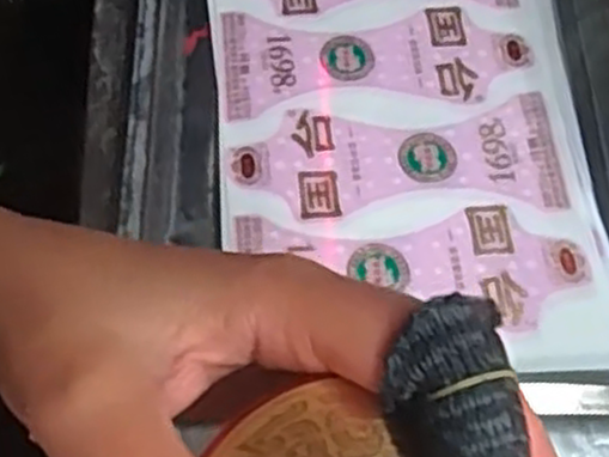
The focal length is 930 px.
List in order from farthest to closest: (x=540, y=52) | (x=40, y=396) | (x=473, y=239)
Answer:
(x=540, y=52) > (x=473, y=239) > (x=40, y=396)

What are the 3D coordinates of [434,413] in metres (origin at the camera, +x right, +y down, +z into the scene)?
(0.025, 0.036, 0.185)

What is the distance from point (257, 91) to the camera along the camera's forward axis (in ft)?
1.434

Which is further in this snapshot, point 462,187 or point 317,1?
point 317,1

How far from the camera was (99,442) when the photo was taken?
0.181 m

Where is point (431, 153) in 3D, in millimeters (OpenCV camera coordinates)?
(58, -35, 428)

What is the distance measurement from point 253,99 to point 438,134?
8.8cm

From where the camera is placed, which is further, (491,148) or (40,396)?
(491,148)

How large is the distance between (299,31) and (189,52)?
2.19 inches

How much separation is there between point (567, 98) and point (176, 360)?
300 millimetres

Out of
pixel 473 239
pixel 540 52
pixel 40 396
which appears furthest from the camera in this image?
pixel 540 52

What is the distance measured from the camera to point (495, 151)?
429mm

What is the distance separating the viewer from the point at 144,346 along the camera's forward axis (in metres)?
0.202

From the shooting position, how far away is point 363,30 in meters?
0.457

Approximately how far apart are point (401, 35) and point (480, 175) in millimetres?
84

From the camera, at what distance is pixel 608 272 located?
40.6 centimetres

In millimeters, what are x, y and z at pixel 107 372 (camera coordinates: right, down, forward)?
(-40, 29, 188)

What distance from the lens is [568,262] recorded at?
406 mm

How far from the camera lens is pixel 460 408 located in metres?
0.183

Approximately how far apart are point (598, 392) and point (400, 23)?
201 mm

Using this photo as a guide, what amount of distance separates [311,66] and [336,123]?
0.034 meters

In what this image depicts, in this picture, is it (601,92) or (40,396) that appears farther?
(601,92)

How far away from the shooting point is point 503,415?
0.182 m
